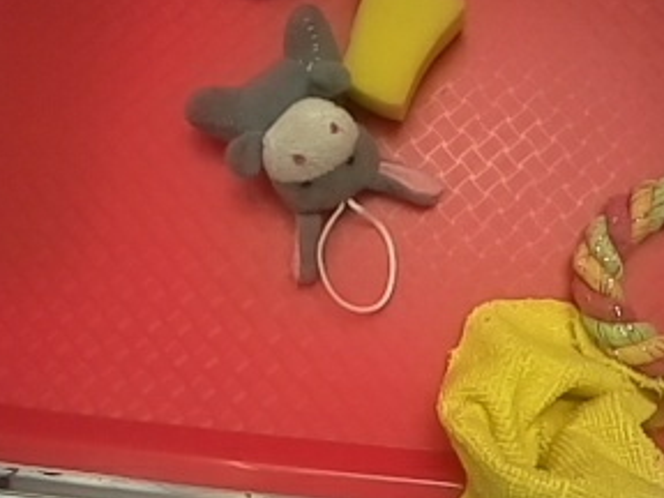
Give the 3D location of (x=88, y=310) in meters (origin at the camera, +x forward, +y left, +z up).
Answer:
(0.295, 0.092, -0.023)

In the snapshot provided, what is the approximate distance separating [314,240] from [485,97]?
86 mm

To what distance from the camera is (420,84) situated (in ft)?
0.96

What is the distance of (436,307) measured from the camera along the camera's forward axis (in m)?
0.28

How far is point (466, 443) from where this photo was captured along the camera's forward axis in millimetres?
230

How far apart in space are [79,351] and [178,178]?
0.247ft

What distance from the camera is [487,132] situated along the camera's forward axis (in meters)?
0.29

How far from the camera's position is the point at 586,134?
284 mm

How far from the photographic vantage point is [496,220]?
0.28 meters

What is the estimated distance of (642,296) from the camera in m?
0.27

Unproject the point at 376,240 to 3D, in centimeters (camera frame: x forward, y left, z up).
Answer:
(28.7, -1.6, 0.3)

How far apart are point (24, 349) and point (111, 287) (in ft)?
0.14

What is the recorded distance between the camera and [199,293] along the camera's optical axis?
0.29m

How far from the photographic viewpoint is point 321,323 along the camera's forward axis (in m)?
0.28

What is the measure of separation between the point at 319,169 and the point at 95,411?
0.413ft

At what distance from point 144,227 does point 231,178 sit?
0.125 feet

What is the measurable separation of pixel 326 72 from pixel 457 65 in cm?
6.0

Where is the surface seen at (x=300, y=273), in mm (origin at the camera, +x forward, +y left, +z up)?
(280, 12, -9)
